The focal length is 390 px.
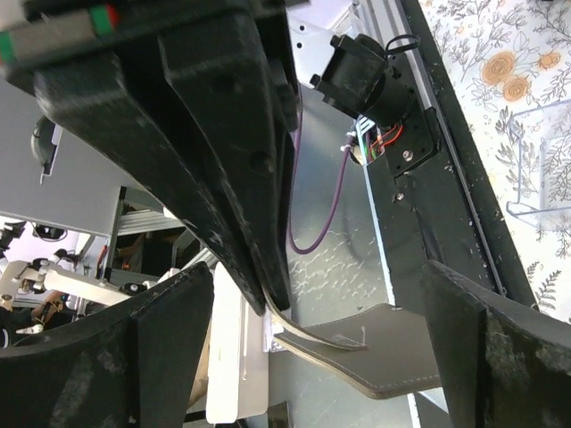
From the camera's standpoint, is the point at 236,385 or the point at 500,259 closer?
the point at 500,259

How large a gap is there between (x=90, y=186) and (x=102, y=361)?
2.403m

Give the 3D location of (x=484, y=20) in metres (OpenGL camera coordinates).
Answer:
(0.247, 0.240, -0.459)

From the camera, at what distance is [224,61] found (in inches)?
3.62

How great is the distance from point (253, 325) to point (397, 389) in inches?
20.46

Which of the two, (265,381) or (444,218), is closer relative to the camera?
(444,218)

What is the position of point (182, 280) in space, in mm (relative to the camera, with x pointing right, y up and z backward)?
(-31, -20, -119)

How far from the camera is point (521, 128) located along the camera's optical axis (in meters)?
0.382

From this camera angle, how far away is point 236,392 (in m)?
0.583

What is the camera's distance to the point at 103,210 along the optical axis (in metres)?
2.255

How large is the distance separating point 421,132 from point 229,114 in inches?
16.91

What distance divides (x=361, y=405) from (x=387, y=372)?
1.162ft

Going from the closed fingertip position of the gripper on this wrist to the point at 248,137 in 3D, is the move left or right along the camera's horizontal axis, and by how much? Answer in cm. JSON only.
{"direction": "left", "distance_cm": 2.3}

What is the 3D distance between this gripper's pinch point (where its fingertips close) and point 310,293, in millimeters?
458

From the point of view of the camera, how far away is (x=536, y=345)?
6.5 cm

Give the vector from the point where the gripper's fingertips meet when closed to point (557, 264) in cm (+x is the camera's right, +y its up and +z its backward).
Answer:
(23.0, -2.5, -17.2)

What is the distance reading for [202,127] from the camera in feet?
0.359

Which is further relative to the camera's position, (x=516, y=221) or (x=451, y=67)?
(x=451, y=67)

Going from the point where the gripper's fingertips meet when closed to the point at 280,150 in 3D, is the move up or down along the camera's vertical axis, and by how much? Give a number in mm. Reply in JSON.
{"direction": "up", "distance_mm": 46}

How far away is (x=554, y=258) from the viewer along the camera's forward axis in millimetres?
324

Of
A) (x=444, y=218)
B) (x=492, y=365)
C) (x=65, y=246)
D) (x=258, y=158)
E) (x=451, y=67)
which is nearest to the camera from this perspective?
(x=492, y=365)

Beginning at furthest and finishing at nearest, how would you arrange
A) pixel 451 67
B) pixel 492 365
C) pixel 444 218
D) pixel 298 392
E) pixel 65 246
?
1. pixel 65 246
2. pixel 298 392
3. pixel 451 67
4. pixel 444 218
5. pixel 492 365

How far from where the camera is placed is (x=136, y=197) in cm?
237.0

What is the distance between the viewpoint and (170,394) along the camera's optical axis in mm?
107

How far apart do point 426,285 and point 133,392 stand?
3.87 inches

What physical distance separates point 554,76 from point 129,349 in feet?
1.471

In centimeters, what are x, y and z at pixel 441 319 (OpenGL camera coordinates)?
(5.0, -3.4, -11.8)
